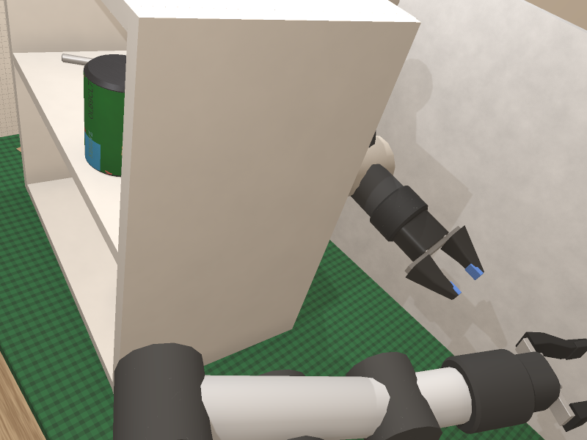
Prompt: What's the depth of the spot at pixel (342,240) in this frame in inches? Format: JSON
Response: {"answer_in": 54.2}

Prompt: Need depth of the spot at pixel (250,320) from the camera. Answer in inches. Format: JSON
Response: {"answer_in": 26.2}

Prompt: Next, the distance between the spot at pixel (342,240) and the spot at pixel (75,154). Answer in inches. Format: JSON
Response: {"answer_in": 35.9}

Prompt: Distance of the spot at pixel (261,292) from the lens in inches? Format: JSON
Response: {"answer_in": 25.0}

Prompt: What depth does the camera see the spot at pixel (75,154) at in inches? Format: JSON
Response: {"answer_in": 21.8}

